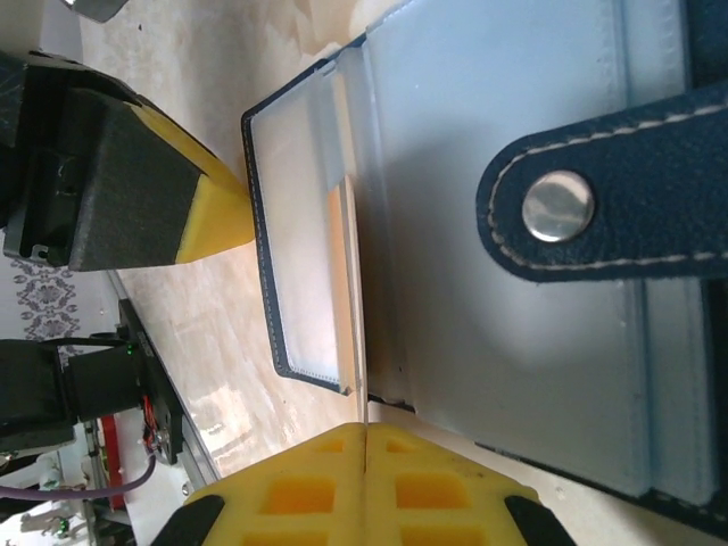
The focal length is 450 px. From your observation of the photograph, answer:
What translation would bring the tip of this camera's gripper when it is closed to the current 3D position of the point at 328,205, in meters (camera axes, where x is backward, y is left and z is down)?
(-0.037, 0.011, -0.056)

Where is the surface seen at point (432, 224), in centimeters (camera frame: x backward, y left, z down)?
(-10.1, -1.5, -1.2)

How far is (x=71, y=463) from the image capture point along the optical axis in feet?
3.888

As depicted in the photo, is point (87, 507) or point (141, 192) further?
point (87, 507)

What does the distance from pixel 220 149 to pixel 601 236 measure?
0.198 metres

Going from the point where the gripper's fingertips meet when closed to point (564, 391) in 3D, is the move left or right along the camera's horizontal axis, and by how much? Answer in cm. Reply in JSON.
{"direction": "right", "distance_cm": 3.6}

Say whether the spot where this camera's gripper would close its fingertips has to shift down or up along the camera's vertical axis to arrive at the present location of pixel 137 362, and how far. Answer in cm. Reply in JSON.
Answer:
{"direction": "down", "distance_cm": 4.5}

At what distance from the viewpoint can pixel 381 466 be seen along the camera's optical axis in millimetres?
72

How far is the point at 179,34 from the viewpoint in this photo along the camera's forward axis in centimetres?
24.3

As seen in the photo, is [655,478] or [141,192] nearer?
[655,478]

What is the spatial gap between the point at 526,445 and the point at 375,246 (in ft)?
0.195

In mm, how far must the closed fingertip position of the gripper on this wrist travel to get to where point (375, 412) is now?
46

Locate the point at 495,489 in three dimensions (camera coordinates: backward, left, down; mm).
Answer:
(-65, -19, 31)

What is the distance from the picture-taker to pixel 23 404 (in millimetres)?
351

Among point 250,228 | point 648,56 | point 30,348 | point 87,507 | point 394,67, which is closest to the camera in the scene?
point 648,56

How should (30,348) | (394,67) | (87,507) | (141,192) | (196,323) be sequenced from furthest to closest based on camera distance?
1. (87,507)
2. (30,348)
3. (196,323)
4. (141,192)
5. (394,67)

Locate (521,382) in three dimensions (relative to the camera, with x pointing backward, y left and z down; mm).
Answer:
(-86, -30, 20)

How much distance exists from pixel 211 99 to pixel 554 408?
0.209m

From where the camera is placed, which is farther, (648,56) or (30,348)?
(30,348)

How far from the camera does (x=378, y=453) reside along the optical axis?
7.7 cm

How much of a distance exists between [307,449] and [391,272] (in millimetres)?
52

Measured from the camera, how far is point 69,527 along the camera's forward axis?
10.670ft

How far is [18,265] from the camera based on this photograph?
61.8 cm

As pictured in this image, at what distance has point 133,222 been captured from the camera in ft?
0.508

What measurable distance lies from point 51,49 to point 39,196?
52.3 cm

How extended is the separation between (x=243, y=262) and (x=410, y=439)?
154mm

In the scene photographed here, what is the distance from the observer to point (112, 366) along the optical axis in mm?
410
